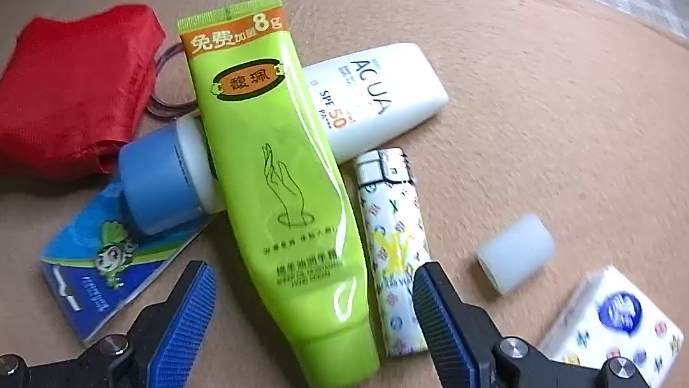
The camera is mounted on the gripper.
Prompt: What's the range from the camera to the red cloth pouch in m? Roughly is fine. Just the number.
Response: 0.17

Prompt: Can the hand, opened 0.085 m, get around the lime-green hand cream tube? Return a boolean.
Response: true

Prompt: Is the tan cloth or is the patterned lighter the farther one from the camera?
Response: tan cloth

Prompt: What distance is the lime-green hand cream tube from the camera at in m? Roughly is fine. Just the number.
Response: 0.14

